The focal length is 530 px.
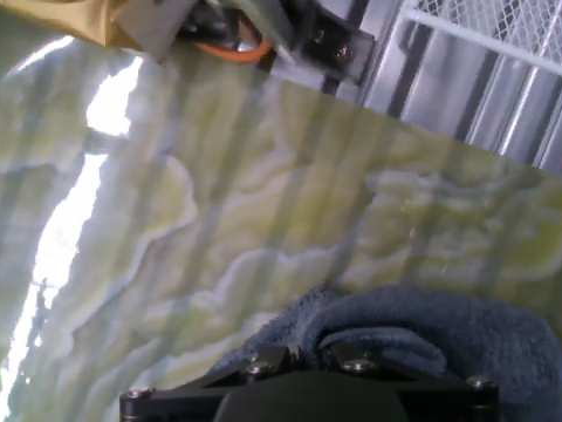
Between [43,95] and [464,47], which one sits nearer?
[464,47]

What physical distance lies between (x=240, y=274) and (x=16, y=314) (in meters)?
0.137

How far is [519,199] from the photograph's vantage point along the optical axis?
29.2cm

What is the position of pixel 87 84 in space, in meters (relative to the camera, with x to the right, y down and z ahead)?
(-0.114, -0.074, 0.323)

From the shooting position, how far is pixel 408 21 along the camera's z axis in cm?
29.8

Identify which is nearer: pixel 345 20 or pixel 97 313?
pixel 345 20

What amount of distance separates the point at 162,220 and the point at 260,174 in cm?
6.5

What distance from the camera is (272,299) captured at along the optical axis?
0.312 metres

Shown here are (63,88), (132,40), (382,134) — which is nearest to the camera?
(132,40)

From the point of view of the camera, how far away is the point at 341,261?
1.004 ft

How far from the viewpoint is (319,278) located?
308 mm

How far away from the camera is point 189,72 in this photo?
315 millimetres

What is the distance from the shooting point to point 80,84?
1.061 ft

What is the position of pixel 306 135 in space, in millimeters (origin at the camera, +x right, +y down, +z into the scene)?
(15, -44, 307)

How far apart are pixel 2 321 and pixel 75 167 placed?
0.103 metres

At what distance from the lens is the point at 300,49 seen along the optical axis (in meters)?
0.274

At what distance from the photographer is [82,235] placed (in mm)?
326

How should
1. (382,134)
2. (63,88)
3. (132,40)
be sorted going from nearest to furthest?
(132,40) → (382,134) → (63,88)

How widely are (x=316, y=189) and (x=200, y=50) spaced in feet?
0.346

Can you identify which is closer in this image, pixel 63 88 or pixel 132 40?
pixel 132 40

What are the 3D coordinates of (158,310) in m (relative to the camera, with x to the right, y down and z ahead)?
(-0.072, 0.059, 0.321)

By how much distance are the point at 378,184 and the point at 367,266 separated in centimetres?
4.8

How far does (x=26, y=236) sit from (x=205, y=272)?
110 millimetres
